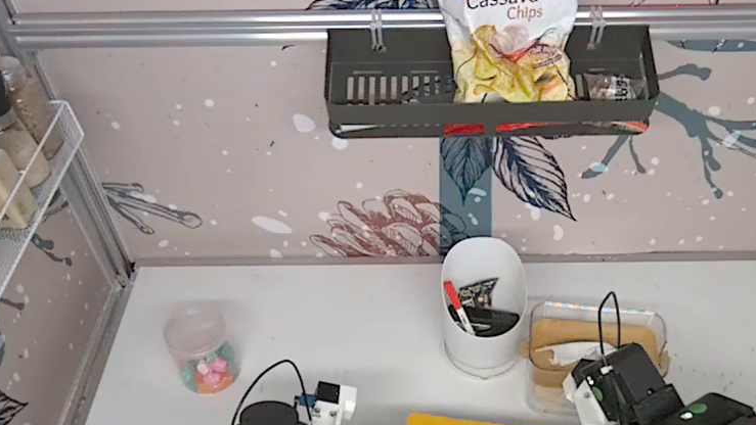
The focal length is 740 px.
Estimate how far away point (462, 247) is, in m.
1.018
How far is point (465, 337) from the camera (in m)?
1.008
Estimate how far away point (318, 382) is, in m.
0.852
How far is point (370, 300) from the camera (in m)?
1.185
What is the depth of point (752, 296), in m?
1.211
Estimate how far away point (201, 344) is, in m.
1.009
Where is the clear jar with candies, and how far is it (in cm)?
(205, 344), 100.6 cm
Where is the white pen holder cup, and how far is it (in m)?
(483, 279), 1.054 m
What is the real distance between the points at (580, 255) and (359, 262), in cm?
37.7
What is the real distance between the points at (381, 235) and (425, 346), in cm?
23.8
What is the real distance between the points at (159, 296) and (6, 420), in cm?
30.8
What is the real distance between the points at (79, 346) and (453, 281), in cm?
60.7
